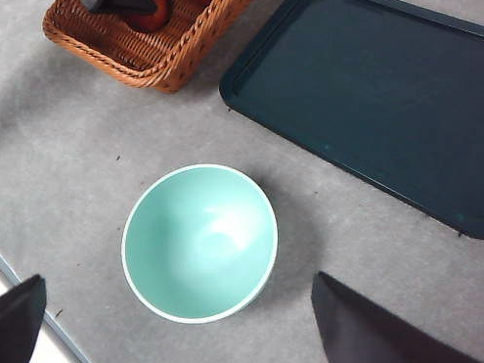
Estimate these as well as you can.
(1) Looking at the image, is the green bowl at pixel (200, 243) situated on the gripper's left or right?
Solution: right
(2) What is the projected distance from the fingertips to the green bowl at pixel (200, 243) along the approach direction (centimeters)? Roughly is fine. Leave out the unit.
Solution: 23
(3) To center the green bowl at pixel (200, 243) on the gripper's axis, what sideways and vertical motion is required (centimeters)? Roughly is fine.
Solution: right: 2, then down: 11
